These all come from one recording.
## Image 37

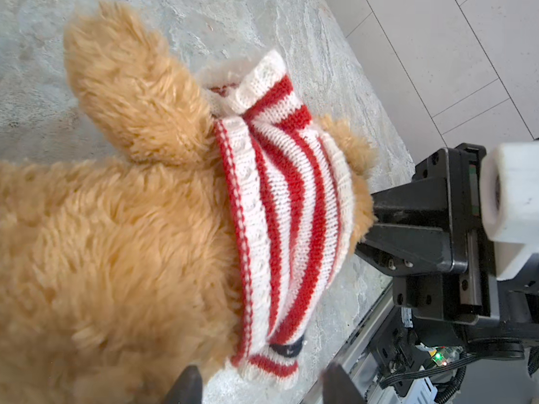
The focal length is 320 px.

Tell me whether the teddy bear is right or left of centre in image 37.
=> left
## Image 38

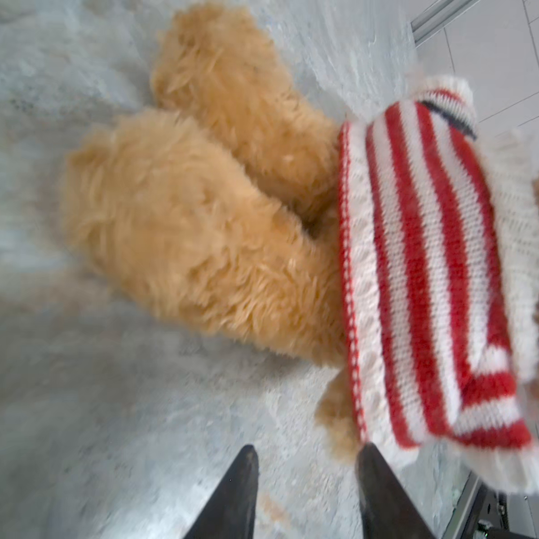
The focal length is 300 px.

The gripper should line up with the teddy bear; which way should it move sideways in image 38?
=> right
